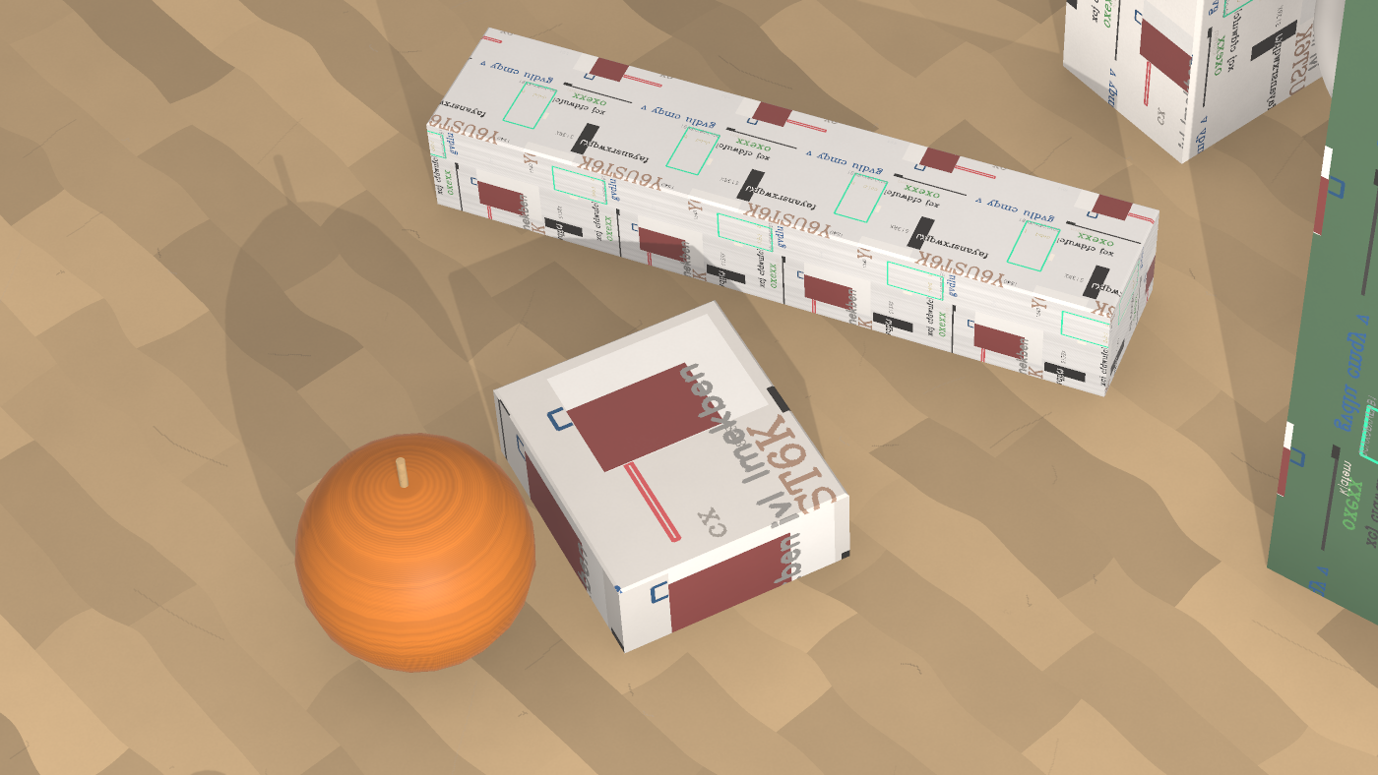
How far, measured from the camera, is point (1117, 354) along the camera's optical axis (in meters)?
1.05

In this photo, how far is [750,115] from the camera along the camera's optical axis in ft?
3.54

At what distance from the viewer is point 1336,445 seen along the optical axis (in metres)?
0.95

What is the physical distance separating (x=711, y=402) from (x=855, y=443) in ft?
0.17

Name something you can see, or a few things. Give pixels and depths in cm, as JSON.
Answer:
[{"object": "box", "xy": [796, 208], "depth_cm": 105.5}]

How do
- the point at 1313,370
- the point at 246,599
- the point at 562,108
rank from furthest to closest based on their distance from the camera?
1. the point at 562,108
2. the point at 246,599
3. the point at 1313,370

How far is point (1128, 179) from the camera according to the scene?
1108 millimetres

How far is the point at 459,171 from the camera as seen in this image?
3.596ft

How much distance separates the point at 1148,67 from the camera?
43.20 inches

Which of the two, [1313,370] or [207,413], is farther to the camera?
[207,413]

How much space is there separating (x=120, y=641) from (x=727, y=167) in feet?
0.75

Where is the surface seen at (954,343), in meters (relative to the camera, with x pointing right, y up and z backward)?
(0.079, 0.013, -1.061)

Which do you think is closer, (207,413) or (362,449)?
(362,449)

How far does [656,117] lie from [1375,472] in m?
0.26

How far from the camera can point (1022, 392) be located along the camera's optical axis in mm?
1055

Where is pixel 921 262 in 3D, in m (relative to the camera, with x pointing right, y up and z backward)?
(0.068, 0.037, -1.040)

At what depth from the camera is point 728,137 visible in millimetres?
1075

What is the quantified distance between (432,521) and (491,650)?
61mm
